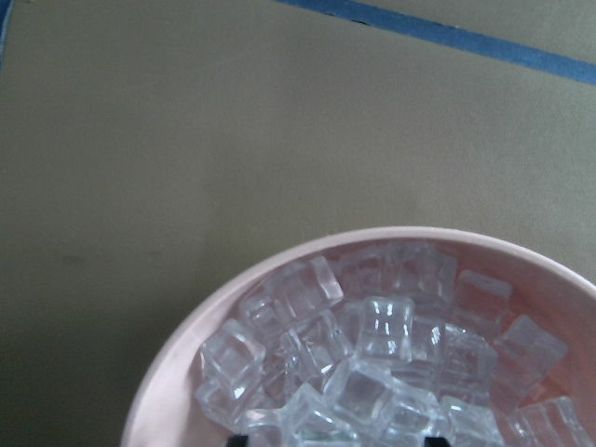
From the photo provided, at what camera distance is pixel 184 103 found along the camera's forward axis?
0.238 metres

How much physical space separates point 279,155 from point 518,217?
134 mm

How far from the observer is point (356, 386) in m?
0.180

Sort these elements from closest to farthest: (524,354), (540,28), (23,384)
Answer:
1. (524,354)
2. (540,28)
3. (23,384)

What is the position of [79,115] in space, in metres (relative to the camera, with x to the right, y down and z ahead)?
(-0.124, -0.060, 0.242)

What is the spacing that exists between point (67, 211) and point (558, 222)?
27.4 centimetres

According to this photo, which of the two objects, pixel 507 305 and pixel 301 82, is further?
pixel 301 82

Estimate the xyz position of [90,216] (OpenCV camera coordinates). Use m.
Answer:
(-0.120, -0.003, 0.247)

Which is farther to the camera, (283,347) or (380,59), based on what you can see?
(380,59)

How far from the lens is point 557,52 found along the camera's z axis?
22.5 centimetres

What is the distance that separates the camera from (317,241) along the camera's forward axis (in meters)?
0.142

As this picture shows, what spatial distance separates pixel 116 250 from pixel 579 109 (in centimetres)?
26.6

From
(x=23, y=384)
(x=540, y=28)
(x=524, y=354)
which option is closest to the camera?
(x=524, y=354)

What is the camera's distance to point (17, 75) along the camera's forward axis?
0.793ft

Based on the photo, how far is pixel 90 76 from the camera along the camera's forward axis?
24.0cm

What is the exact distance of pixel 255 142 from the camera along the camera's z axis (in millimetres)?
238

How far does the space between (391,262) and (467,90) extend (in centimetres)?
11.3

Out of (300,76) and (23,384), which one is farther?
(23,384)

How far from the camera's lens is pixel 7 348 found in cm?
25.7

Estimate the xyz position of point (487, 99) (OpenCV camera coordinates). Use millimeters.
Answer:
(100, -66, 229)

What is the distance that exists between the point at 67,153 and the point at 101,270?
7.0 centimetres

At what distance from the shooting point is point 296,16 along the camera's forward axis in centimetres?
23.1

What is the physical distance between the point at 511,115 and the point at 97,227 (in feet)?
0.780
